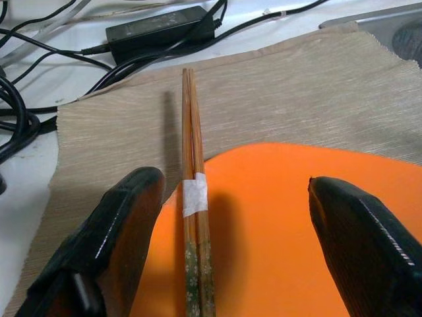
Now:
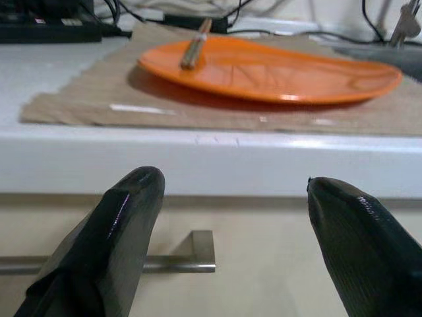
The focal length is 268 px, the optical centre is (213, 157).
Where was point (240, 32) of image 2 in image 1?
[236, 31]
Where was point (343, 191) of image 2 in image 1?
on the gripper
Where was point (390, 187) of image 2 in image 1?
out of view
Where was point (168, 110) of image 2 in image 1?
out of view
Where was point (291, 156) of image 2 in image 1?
out of view
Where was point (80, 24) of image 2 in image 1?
out of view
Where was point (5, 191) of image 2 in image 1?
out of view
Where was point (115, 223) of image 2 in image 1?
on the gripper
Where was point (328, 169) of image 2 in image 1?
out of view
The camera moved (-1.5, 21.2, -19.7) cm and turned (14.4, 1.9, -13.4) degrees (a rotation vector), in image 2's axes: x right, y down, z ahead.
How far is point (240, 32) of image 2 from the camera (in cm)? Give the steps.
Match in image 1: (236, 31)
Lens distortion: small
With the camera's turn undone = (236, 31) rotated by (-14.4, -1.9, 13.4) degrees = (245, 113)
Shift in y = 113 - 32 = 81 px
Pixels from centre = 113 - 157 = -44 px
Depth = (focal length * move down - pixels from centre * move ahead) / shift = (268 * 21.2 - (-44) * (-19.7)) / 81 = (5681.6 - 866.8) / 81 = 4814.8 / 81 = 59.4 cm
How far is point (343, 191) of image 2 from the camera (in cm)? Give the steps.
Match in image 1: it moves with the camera, so can't triangulate
Depth by eye ~ 8.1 cm
